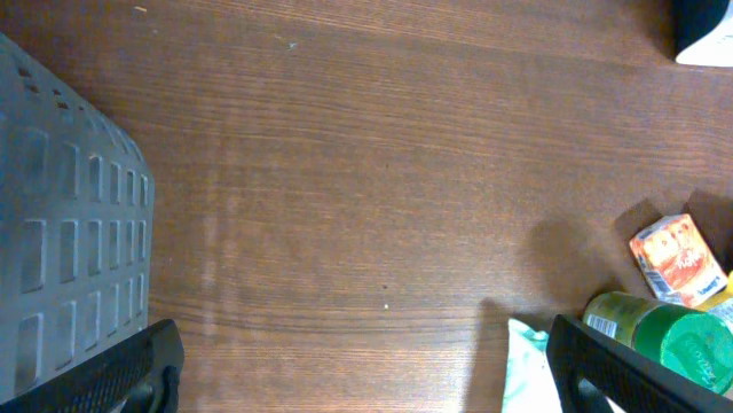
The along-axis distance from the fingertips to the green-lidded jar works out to 5.1 in.
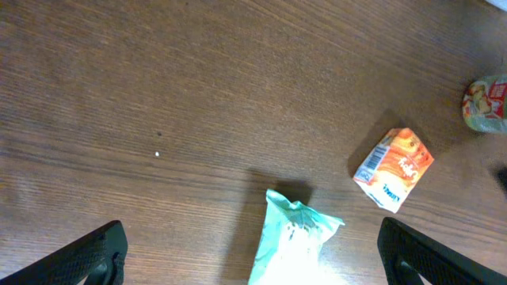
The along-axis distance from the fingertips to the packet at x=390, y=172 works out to 5.8 in.
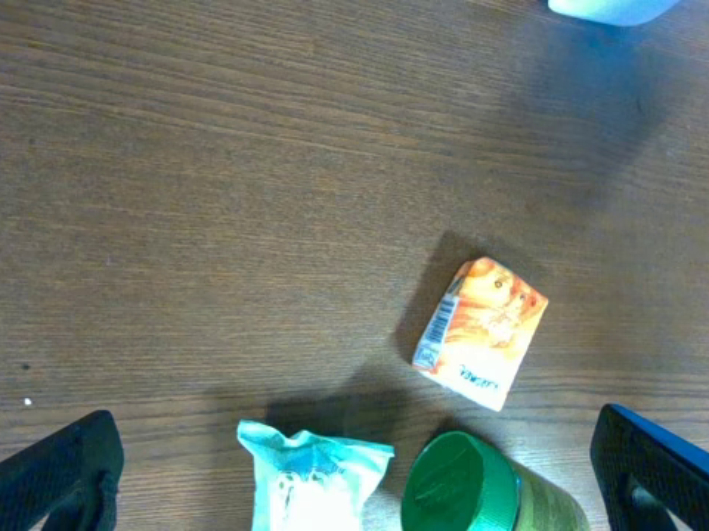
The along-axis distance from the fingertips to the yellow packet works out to 6.3 in.
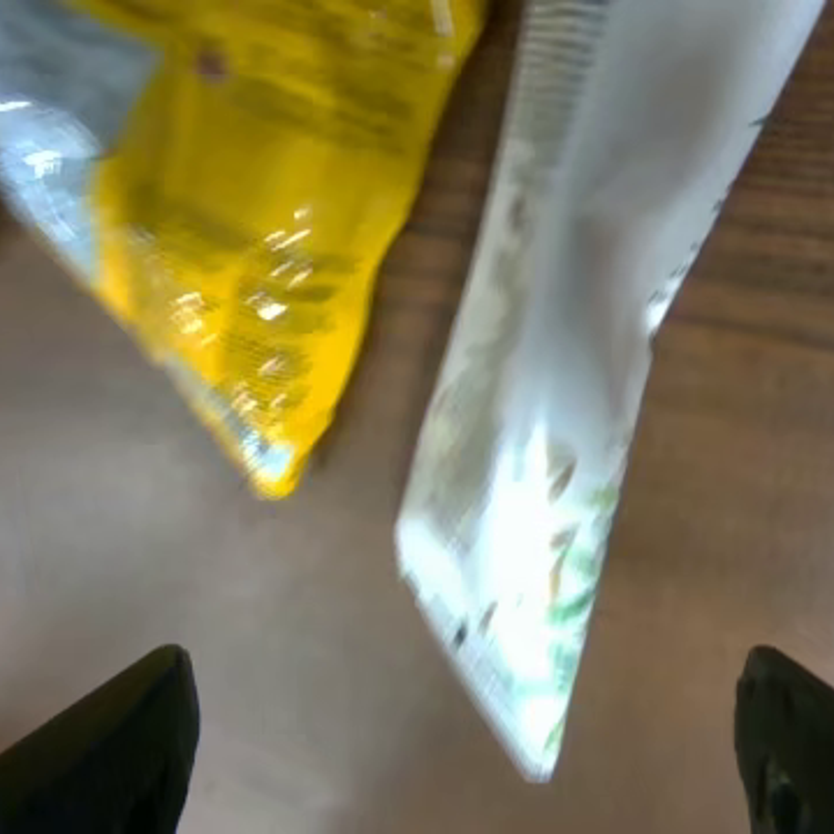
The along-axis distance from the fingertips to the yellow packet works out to 3.9 in.
